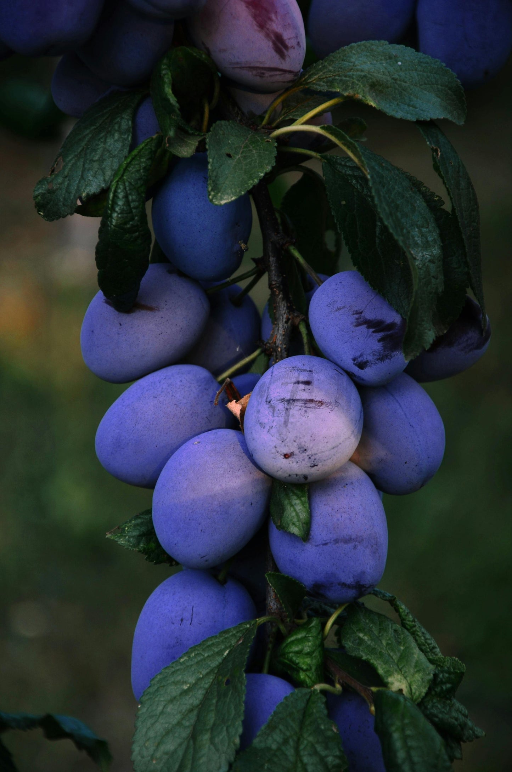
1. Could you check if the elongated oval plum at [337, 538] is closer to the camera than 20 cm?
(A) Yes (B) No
(B)
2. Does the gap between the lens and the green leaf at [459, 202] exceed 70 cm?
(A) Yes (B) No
(B)
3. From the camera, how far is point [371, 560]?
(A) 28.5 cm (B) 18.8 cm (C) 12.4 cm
(A)
